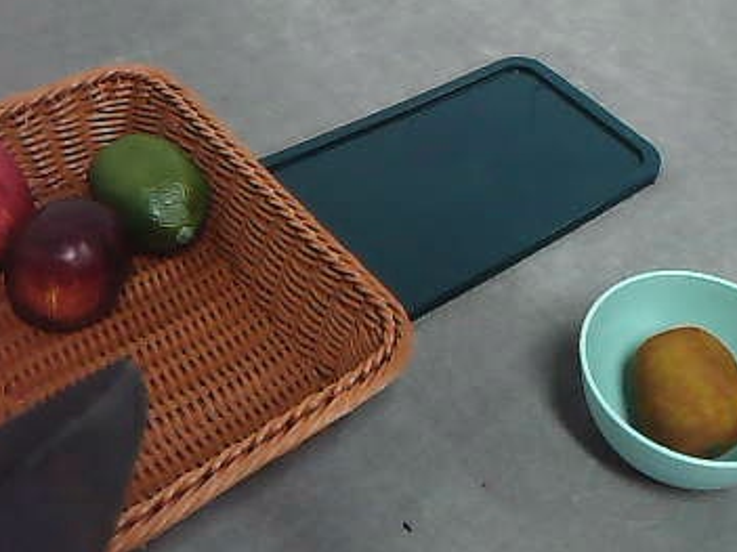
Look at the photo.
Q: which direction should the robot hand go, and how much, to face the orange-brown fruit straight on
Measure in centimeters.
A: right by 9.4, down by 20.9
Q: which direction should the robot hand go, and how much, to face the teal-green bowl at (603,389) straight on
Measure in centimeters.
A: right by 5.3, down by 22.4
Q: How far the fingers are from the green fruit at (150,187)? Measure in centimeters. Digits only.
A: 44.4
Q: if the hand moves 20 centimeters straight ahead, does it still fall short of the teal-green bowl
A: Yes
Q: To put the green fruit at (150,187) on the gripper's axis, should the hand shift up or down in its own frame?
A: down
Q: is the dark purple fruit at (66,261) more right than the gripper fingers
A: No
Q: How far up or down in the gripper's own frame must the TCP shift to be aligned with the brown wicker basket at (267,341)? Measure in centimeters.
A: down by 20.5
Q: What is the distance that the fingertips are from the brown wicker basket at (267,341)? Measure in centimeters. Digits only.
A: 41.8
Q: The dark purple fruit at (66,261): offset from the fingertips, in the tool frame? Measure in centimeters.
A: left by 21.8, down by 14.7, forward by 32.3
